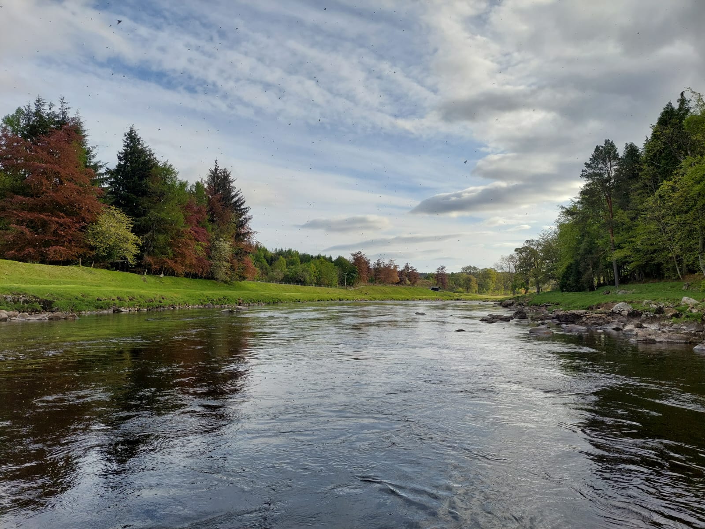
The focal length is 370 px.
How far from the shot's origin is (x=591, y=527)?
3.86m

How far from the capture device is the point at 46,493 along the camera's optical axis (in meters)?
4.28

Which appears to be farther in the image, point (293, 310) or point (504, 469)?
point (293, 310)

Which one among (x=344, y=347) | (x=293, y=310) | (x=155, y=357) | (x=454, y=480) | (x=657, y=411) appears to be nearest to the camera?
(x=454, y=480)

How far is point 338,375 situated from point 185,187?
71.5 meters

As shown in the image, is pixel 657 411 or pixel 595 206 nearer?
pixel 657 411

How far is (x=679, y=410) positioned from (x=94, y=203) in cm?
5638

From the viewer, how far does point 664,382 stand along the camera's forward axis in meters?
9.98

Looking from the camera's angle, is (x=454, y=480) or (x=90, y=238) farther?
(x=90, y=238)

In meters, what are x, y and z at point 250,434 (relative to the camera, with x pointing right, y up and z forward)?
(-1.71, -2.85, 6.27)

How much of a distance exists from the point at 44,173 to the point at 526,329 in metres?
53.1

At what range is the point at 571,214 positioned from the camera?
58.3 m

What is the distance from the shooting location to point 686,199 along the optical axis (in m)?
32.5

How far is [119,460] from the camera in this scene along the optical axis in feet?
17.0

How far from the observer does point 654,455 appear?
5562mm

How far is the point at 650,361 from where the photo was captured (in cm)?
1310

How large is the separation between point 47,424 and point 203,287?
60.4 metres

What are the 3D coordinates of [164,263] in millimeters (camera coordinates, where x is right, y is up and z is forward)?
(-29514, 104, 58562)

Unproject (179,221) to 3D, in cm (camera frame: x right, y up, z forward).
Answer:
(-2736, 671, 5884)

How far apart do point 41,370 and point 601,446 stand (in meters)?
13.5

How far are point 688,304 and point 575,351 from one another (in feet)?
47.3

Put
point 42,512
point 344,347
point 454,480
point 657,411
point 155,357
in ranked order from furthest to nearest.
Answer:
point 344,347 > point 155,357 > point 657,411 > point 454,480 > point 42,512

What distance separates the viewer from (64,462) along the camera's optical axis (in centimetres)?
502
